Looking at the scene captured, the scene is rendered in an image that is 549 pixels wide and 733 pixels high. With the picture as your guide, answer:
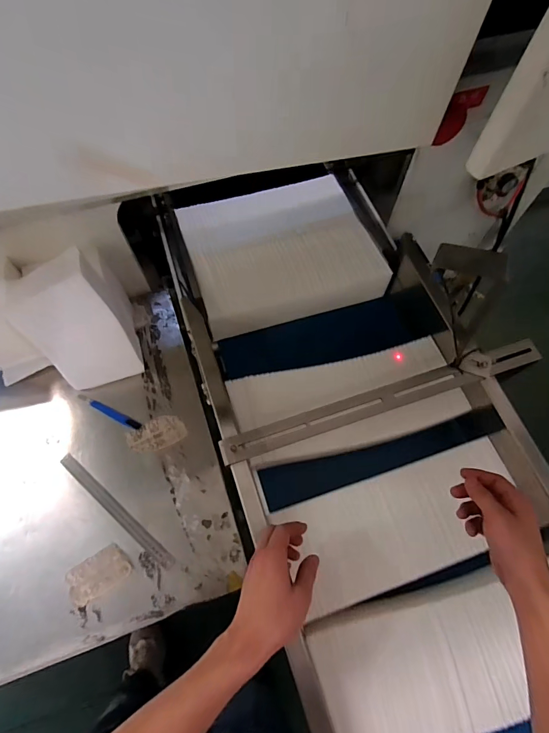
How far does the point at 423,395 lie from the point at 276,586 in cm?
37.9

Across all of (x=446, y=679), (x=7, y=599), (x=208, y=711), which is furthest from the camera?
(x=7, y=599)

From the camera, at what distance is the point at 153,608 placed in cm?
67.9

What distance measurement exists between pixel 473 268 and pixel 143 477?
27.66 inches

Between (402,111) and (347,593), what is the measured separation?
60.8cm

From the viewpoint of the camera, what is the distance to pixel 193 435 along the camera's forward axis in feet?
2.659

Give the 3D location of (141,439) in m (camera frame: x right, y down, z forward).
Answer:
(-0.292, 0.158, 0.812)

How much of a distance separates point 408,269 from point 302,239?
0.238 metres

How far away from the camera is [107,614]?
67.4cm

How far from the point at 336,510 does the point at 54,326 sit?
2.024 feet

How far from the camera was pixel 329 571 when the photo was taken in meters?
0.576

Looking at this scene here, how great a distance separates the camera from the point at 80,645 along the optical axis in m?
0.654

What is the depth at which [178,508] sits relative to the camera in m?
0.751

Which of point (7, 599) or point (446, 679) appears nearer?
point (446, 679)

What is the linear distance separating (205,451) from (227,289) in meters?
0.344

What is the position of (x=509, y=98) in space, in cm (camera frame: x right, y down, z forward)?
(15.4, -17.6, 24.4)

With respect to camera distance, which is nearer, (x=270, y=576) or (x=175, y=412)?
(x=270, y=576)

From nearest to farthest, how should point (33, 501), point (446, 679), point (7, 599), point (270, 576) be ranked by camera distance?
point (270, 576) < point (446, 679) < point (7, 599) < point (33, 501)

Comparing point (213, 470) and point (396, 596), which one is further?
point (213, 470)

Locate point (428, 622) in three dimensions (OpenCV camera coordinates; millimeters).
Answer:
(221, 368, 534)

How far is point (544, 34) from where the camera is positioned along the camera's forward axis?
21.3 centimetres

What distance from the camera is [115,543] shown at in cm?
71.3

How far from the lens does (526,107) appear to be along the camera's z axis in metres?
0.238
